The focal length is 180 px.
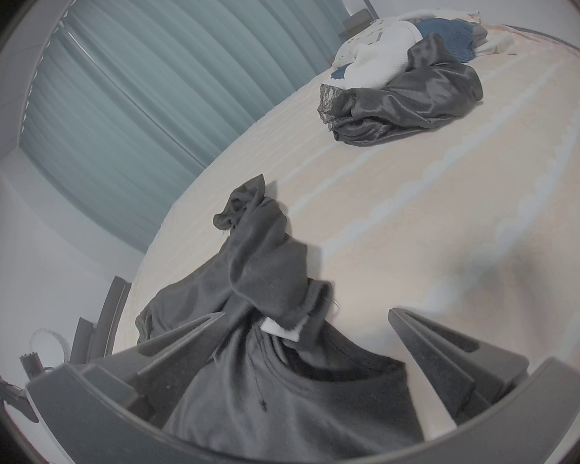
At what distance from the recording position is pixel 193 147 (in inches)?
51.40

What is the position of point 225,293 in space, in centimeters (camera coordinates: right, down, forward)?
(-6.3, 6.0, 16.1)

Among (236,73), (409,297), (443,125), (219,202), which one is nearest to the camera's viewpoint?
(409,297)

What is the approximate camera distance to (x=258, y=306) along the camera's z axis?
4.35 inches

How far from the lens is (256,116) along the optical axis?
1.217 meters

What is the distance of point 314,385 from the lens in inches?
3.40

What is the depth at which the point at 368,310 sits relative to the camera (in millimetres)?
99

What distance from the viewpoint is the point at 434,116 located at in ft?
0.402

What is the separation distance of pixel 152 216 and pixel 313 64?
2.147 m

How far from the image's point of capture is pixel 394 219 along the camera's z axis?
119 mm

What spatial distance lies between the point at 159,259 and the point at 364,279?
69.2 cm

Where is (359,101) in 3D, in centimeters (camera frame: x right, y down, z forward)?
(7.9, -15.2, 16.4)

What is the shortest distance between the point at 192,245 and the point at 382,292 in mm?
393

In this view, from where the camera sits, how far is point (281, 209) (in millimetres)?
221

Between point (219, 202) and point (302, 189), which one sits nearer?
point (302, 189)

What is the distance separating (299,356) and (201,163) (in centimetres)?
168.4

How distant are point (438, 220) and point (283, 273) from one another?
0.382 feet

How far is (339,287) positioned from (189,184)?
1.805 metres

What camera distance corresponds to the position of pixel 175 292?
0.282m

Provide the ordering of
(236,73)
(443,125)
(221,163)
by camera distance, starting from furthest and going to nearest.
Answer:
1. (236,73)
2. (221,163)
3. (443,125)

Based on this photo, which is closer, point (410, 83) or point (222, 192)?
point (410, 83)

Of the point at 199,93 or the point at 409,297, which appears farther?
the point at 199,93

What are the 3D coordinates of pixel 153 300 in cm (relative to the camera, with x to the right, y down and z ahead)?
(-33.5, 16.7, 35.4)
